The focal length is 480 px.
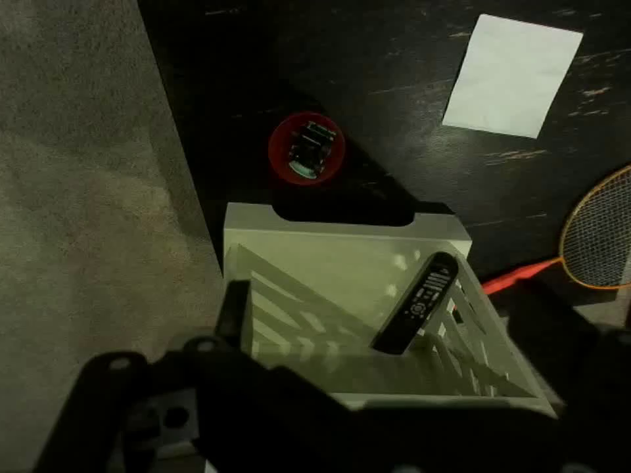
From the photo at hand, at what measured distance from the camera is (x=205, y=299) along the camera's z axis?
151.0cm

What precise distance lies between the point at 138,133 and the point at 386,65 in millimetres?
750

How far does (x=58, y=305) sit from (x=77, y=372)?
31.2cm

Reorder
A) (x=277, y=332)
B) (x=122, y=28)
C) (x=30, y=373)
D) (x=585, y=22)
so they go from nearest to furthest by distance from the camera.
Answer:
(x=585, y=22) → (x=277, y=332) → (x=122, y=28) → (x=30, y=373)

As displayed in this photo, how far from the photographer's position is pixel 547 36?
0.725m

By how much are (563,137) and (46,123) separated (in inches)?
45.61

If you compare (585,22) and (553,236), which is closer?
(585,22)

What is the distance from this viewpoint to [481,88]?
761mm

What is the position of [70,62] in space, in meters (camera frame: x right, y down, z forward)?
(-0.582, -0.413, 1.123)

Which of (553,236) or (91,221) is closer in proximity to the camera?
(553,236)

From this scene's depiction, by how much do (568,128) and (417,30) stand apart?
30.9 centimetres

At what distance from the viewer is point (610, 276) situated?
1.004m

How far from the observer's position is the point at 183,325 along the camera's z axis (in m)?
1.567

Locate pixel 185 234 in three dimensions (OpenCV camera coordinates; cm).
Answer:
(-38.3, -0.5, 139.5)

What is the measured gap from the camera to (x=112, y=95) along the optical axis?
1.171 metres

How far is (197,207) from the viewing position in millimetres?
1349

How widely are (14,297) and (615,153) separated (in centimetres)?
163.3

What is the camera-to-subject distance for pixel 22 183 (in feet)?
4.190

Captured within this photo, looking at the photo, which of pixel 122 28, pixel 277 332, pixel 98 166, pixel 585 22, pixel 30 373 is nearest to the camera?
pixel 585 22

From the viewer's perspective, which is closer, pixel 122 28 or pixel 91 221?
pixel 122 28

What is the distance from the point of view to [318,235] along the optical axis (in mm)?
794

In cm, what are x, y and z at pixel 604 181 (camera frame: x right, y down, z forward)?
(50.2, -9.6, 86.7)

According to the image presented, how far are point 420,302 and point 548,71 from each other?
0.420 m
